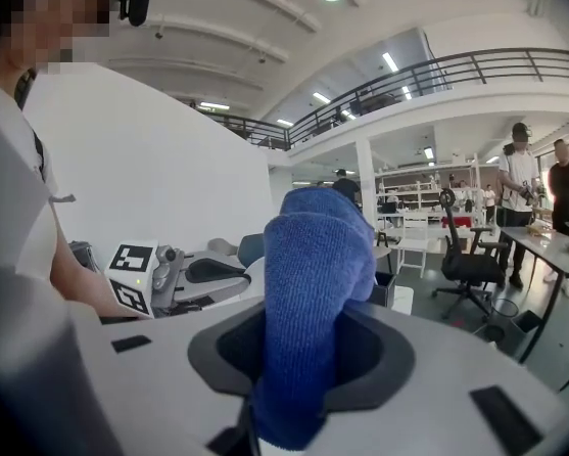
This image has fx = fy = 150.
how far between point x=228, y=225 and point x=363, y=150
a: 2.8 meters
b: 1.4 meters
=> a
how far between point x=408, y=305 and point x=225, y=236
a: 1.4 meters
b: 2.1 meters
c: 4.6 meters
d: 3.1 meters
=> b
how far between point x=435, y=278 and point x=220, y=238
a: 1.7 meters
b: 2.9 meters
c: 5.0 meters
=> b
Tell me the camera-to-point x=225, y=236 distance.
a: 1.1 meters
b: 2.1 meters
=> b
